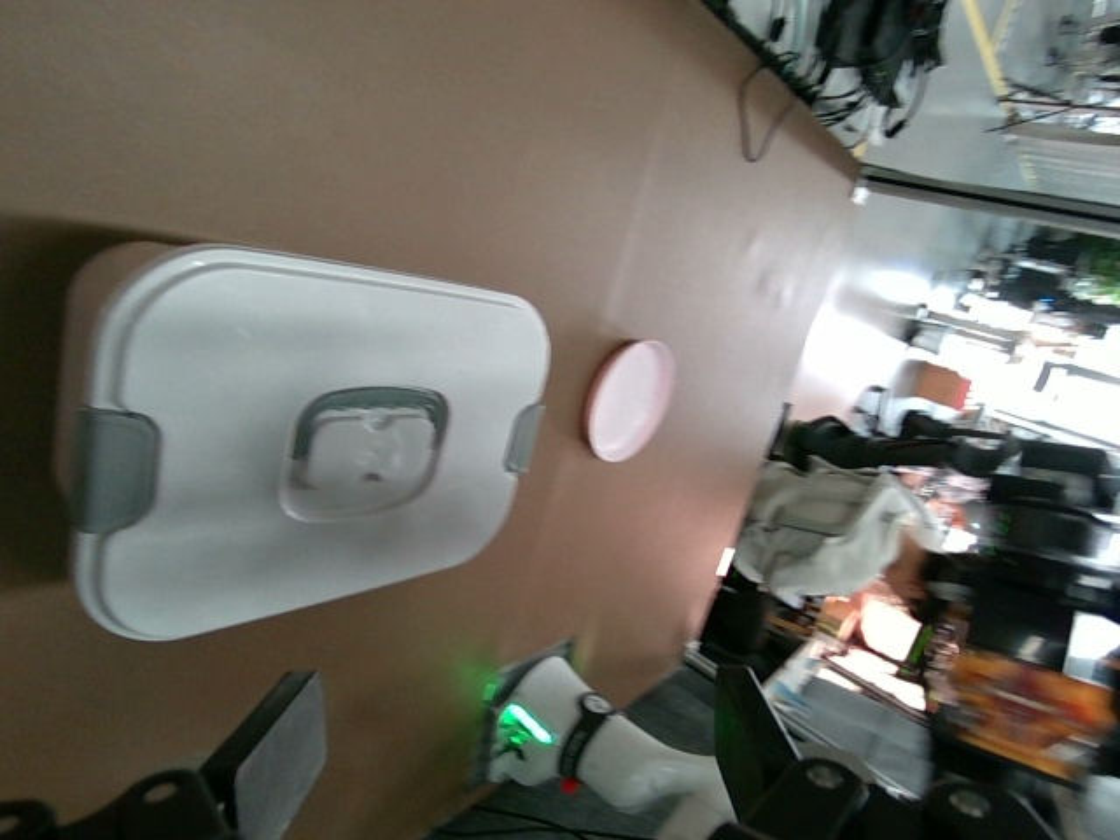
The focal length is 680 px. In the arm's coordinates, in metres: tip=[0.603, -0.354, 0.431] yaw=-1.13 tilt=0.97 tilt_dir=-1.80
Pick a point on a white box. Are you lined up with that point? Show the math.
White box: at (305, 438)
Where the gripper would land, going straight down: (85, 331)
Offset right in the image ≈ 0.080 m
Offset up in the image ≈ -0.100 m
Image right, in the arm's axes = (cos(yaw), sin(yaw)) = (cos(-1.13), sin(-1.13)) = (0.427, -0.904)
Image up, in the arm's axes = (-sin(yaw), cos(yaw)) = (0.904, 0.427)
Move = offset right × image right + offset up × image up = 0.080 × (0.427, -0.904) + (-0.100) × (0.904, 0.427) = (-0.056, -0.115) m
Target = tip + move = (0.603, -0.354) + (-0.056, -0.115) = (0.547, -0.469) m
Length of the move = √((-0.056)² + (-0.115)²) = 0.128 m
Lined up (within 0.02 m)? 0.128 ≥ 0.02, so no
